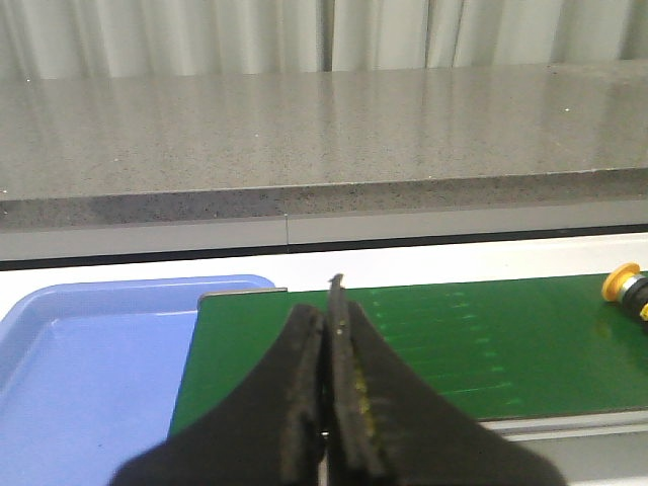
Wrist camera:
farthest of the spot at pixel x=489, y=49 and the blue tray at x=72, y=365 = The spot at pixel x=489, y=49.
the spot at pixel x=552, y=129 → the blue tray at x=72, y=365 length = 68.4cm.
distance camera to the spot at pixel x=325, y=62 = 114.0cm.
estimated depth of the spot at pixel x=472, y=469 = 5.9cm.
nearer item, the spot at pixel x=434, y=373 vs the spot at pixel x=552, y=129 = The spot at pixel x=434, y=373.
depth reading for the spot at pixel x=600, y=463 = 35.2cm.
